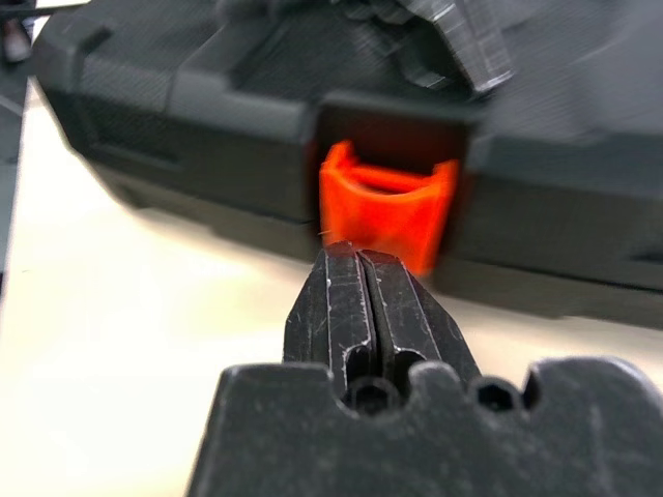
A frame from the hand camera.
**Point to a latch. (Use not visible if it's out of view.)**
(390, 202)

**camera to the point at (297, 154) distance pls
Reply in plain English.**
Its depth is about 3.9 in.

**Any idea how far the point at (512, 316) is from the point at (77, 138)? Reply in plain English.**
5.8 in or so.

